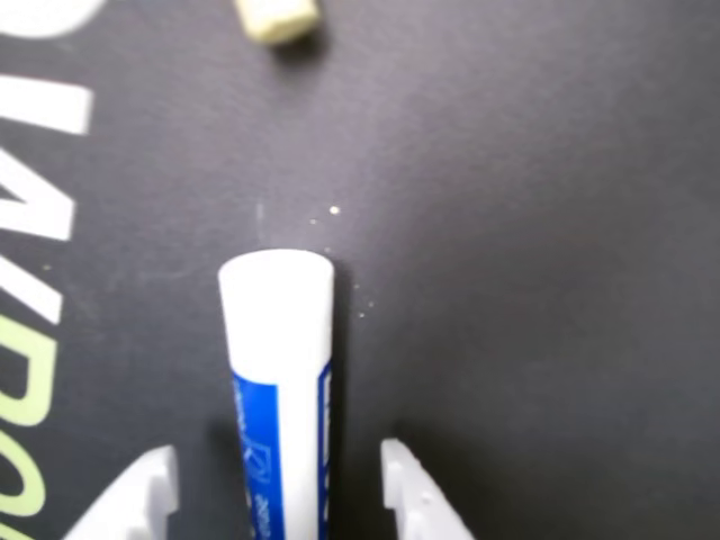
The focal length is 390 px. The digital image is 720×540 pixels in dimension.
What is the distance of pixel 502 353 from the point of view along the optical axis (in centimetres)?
7.8

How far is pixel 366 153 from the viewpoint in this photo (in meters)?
0.065

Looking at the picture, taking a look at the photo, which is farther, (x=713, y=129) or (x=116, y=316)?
(x=116, y=316)

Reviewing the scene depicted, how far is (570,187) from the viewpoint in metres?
0.065

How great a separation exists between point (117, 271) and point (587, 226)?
0.288ft

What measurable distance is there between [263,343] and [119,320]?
1.60 inches

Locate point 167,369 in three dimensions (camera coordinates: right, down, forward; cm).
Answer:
(-4.2, 2.1, 8.6)

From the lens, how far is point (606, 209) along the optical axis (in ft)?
0.216

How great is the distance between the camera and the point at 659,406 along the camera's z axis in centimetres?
8.0

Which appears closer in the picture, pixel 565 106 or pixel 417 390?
pixel 565 106

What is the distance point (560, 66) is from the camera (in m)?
0.059

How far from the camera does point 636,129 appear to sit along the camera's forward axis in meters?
0.061

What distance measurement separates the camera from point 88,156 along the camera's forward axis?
6.9cm

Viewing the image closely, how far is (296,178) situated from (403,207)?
19mm

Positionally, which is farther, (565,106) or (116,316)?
(116,316)

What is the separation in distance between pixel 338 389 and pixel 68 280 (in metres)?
0.060

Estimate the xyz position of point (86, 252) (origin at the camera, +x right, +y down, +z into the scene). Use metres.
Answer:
(-0.053, -0.004, 0.076)
